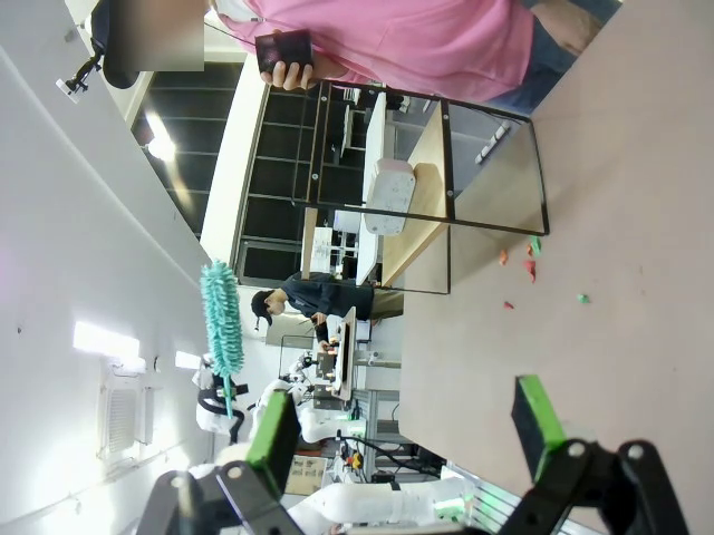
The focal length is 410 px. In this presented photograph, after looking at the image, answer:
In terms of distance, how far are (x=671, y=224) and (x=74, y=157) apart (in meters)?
2.51

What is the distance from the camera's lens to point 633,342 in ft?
1.09

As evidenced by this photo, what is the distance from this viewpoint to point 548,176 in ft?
1.69

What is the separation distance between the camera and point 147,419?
3.15 meters

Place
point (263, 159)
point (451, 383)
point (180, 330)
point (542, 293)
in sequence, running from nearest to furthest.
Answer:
1. point (542, 293)
2. point (451, 383)
3. point (180, 330)
4. point (263, 159)

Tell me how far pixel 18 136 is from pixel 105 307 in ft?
4.64

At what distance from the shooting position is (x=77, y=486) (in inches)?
75.39

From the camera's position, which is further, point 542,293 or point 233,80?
point 233,80

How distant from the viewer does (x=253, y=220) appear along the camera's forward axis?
5.19 meters

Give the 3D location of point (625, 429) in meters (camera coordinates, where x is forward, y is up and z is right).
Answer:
(0.318, -0.148, 0.273)

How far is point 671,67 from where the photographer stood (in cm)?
26.7

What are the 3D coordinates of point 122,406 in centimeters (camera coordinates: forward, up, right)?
(268.5, -96.9, -174.1)

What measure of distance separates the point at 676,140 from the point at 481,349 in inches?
19.11

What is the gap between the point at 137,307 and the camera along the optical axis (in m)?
2.98

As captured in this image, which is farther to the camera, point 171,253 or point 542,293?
point 171,253

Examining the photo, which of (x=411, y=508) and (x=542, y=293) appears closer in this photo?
(x=542, y=293)

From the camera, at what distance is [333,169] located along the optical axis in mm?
4462

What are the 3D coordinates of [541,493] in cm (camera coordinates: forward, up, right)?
(7.7, -4.9, 4.4)

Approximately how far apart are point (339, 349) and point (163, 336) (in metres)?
2.05

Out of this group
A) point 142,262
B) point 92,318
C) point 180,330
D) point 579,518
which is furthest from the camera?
point 180,330

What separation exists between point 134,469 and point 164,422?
76.3 centimetres

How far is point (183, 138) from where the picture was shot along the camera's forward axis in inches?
212.63

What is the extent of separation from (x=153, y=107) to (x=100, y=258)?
14.033ft
